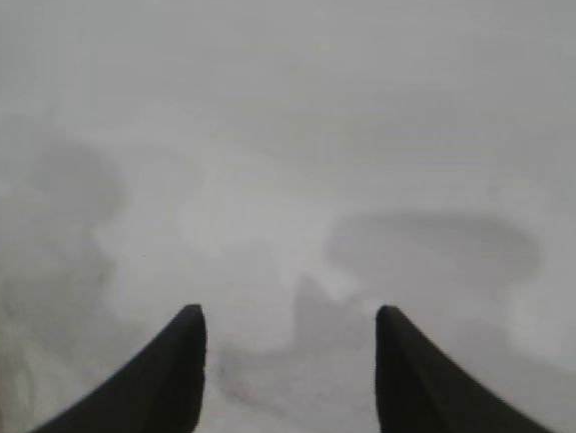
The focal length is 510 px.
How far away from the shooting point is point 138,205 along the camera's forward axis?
259mm

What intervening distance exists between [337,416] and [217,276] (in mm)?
81

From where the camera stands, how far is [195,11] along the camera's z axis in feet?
0.891

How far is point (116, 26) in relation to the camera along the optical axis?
284mm

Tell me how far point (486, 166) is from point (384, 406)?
13.6cm

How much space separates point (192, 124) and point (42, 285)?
11.2 centimetres

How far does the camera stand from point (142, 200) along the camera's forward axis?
25.8 centimetres

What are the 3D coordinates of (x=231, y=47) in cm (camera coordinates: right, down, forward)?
(-2.9, -8.6, 26.0)

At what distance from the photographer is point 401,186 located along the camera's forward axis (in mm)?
223

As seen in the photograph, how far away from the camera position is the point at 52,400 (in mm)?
253

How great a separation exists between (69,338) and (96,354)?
0.057 ft

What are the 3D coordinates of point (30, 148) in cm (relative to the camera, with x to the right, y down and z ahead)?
(-14.1, -3.7, 28.4)

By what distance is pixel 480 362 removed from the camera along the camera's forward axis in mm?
203

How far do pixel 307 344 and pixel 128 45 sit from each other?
7.27 inches

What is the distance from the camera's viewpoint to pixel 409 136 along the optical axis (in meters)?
0.226

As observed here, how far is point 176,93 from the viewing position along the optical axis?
0.264m

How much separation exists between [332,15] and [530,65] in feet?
0.304

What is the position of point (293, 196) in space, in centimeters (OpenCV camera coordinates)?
(0.3, -0.9, 23.7)
